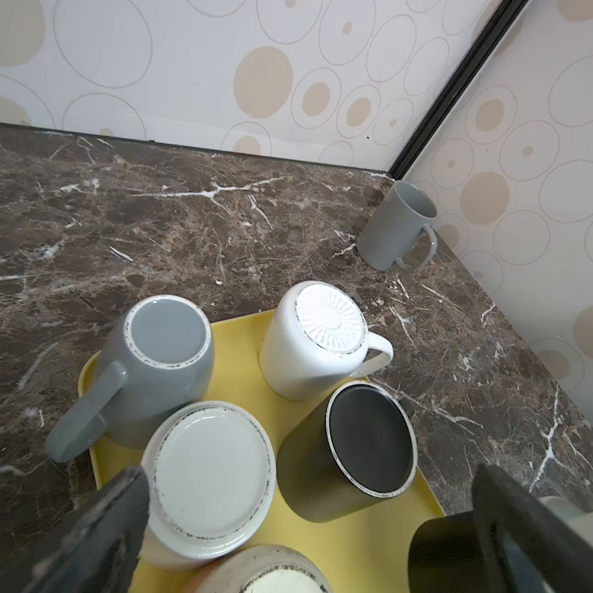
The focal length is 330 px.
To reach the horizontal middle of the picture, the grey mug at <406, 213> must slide left.
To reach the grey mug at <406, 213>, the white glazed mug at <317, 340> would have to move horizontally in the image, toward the right.
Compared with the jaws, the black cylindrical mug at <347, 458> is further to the right in the image.
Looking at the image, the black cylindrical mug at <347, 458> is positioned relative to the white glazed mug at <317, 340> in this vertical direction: down.
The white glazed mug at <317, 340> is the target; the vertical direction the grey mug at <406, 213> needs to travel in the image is down.
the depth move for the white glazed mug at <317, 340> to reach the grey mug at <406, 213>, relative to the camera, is farther
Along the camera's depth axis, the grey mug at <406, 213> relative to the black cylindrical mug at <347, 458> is farther.
